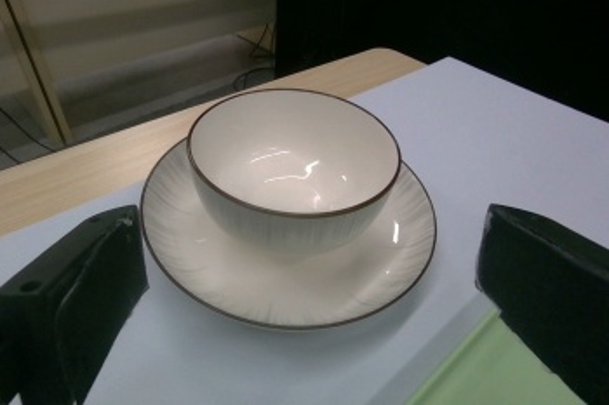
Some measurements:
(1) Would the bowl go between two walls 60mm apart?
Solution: no
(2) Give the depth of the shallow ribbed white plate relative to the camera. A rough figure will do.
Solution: roughly 217mm
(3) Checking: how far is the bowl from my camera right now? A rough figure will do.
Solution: roughly 247mm
